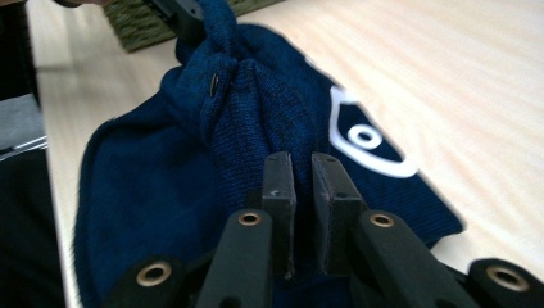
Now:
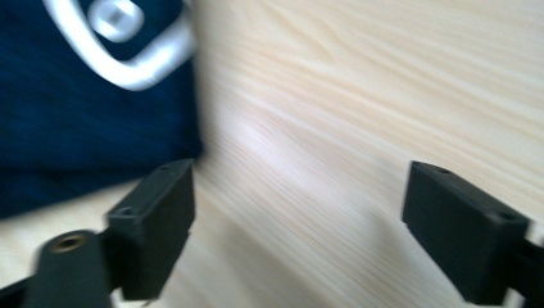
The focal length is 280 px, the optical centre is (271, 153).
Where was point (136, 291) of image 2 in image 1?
on the gripper
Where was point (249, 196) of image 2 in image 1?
out of view
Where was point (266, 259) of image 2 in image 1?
out of view
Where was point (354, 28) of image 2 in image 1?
[534, 198]
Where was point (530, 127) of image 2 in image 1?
out of view
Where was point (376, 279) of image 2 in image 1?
out of view
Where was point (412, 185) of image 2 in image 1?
on the gripper
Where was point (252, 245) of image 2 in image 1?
out of view
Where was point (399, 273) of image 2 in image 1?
out of view
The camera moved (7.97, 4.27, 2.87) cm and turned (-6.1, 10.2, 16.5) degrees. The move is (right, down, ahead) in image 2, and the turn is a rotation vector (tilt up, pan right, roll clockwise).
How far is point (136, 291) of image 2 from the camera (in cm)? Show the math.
Same point in image 1: it moves with the camera, so can't triangulate
Depth ≈ 6.2 cm
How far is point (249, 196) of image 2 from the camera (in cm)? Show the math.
Same point in image 1: out of view, so can't triangulate
Depth ≈ 12.5 cm
